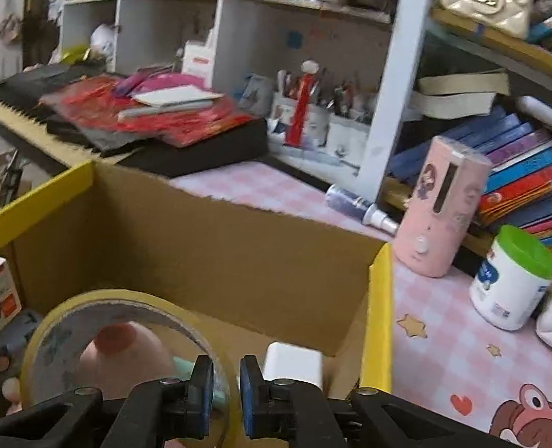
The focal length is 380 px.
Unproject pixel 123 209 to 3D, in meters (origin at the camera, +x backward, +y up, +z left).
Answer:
(-0.290, 0.014, 0.121)

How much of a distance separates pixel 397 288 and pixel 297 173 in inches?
12.45

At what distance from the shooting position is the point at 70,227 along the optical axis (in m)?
0.270

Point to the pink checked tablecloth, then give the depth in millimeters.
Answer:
(442, 343), 359 millimeters

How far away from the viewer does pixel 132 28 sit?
3.113ft

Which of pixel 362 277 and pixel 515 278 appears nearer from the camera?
pixel 362 277

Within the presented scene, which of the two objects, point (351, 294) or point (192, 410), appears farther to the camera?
point (351, 294)

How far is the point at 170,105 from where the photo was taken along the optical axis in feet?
2.096

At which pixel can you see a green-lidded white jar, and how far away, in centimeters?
(514, 276), 37.7 centimeters

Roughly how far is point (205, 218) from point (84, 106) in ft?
1.643

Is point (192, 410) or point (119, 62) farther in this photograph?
point (119, 62)

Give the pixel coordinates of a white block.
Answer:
[293,364]

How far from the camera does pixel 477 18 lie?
0.406 m

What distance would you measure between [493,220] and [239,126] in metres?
0.442

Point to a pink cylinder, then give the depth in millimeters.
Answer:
(442, 209), 425 millimeters

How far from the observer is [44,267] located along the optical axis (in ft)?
0.812

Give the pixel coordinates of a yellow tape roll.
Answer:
(83, 307)

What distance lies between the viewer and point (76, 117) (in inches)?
22.56

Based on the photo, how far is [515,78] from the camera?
48.2cm

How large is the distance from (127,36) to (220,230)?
94.1 centimetres

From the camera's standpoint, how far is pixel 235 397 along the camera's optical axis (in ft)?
0.380

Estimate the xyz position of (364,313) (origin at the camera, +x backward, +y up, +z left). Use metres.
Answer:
(-0.249, -0.059, -0.060)
